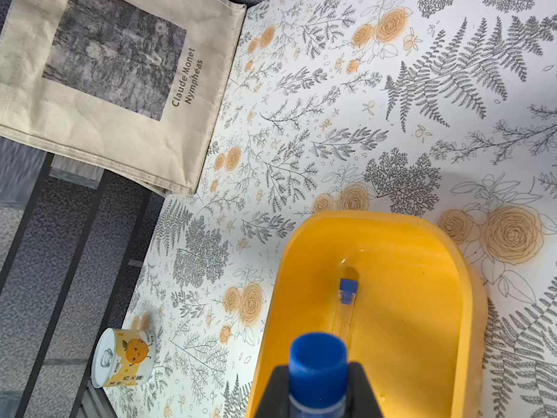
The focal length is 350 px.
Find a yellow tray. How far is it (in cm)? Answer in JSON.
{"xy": [419, 315], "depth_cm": 26.9}
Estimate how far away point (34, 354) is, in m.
0.61
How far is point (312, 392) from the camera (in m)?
0.08
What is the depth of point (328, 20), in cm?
47.4
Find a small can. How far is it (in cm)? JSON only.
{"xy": [123, 356], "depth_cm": 49.3}
